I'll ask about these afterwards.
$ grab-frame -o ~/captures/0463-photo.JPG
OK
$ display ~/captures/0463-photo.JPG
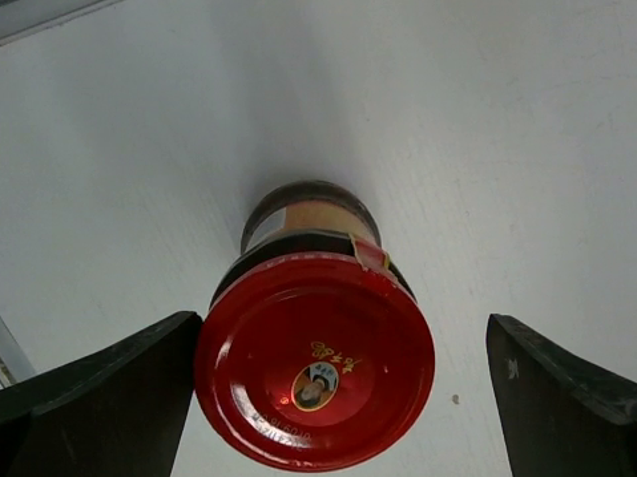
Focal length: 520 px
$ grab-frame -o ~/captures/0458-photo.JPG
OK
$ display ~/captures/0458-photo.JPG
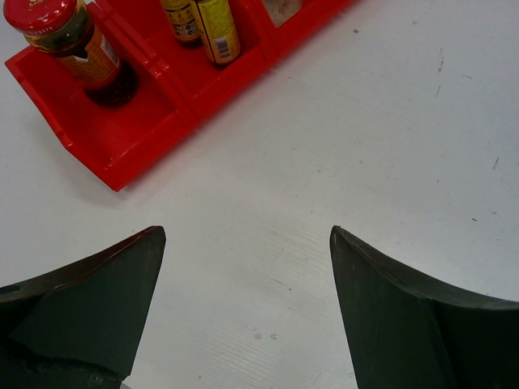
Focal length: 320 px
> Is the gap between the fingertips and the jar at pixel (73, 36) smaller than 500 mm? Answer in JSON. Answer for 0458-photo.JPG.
{"estimate": true}
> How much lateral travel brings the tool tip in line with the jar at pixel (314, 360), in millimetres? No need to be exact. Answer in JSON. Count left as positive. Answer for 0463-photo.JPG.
{"left_mm": 7}
